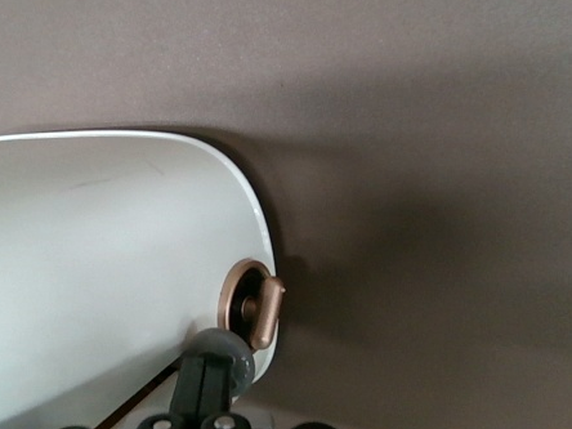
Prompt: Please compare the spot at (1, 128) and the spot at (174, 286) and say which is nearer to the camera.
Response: the spot at (174, 286)

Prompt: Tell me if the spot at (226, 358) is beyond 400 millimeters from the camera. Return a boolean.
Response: false

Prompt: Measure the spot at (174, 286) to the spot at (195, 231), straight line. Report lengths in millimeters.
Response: 24 millimeters

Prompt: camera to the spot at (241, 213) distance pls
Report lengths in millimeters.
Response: 202 millimeters

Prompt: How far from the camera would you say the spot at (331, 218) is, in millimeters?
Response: 217 millimeters

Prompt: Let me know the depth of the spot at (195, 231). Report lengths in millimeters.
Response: 177 millimeters

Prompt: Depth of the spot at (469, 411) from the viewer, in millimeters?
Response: 217 millimeters

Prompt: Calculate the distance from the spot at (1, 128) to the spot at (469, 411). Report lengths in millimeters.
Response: 301 millimeters

